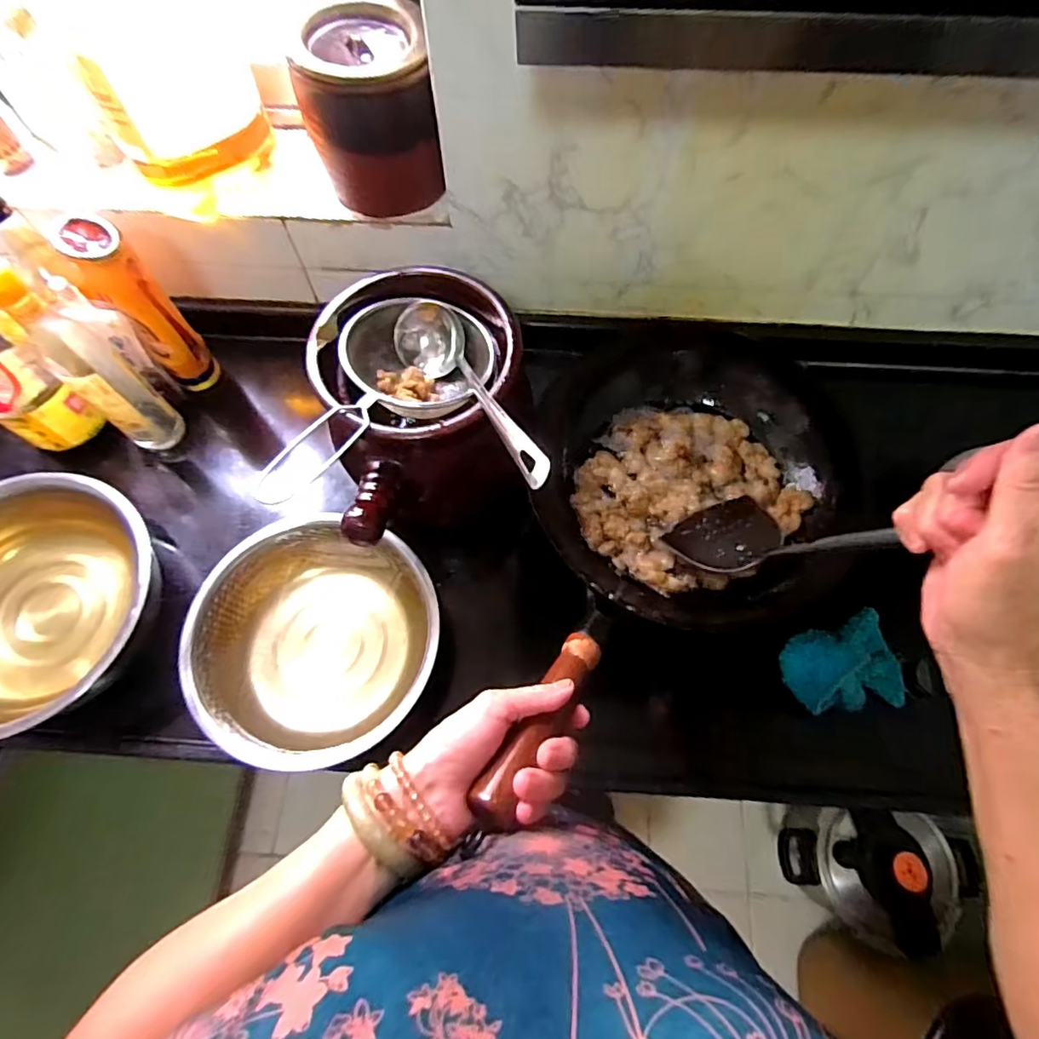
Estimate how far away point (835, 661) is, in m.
0.550
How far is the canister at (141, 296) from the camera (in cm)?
63.6
